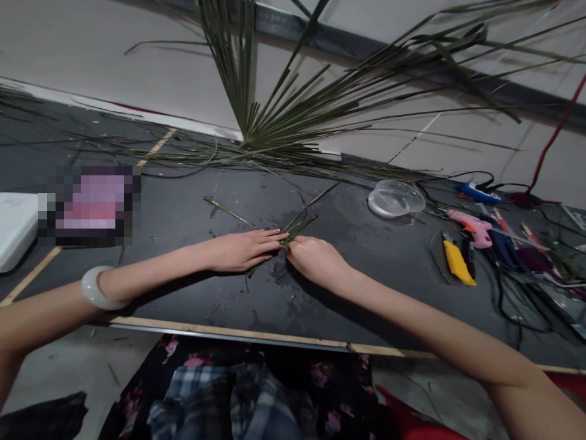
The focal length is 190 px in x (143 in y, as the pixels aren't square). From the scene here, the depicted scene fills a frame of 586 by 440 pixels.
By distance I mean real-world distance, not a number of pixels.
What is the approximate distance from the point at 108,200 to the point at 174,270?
8.26 inches

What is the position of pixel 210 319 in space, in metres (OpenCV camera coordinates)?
(-0.109, 0.174, 0.239)

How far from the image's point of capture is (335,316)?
0.29 m

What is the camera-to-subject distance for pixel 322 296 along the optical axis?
11.99 inches

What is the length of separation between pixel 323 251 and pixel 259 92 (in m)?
0.51

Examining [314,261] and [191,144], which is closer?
[314,261]

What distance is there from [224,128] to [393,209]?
0.51 m

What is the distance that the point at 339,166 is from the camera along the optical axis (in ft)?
1.79

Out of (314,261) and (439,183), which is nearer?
(314,261)

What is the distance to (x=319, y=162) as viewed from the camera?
0.53 metres

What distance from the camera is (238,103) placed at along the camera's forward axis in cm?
39.6

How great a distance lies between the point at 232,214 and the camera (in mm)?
351

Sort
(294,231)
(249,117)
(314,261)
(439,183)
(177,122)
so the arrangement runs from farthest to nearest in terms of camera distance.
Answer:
(439,183) > (177,122) > (249,117) > (294,231) > (314,261)

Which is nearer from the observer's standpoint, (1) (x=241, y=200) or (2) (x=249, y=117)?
(1) (x=241, y=200)

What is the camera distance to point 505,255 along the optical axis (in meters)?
0.52

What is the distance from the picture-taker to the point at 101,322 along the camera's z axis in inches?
7.93

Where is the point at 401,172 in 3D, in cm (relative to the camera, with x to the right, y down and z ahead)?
(30.1, -17.9, 60.2)

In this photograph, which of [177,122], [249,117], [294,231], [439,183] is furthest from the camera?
[439,183]

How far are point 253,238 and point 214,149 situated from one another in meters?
0.33

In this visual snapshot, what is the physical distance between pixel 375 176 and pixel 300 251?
17.06 inches

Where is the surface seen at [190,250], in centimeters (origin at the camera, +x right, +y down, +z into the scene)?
(-13.4, 5.3, 23.6)

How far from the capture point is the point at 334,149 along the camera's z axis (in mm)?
594

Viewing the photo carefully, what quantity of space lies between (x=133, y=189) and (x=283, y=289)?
346 mm
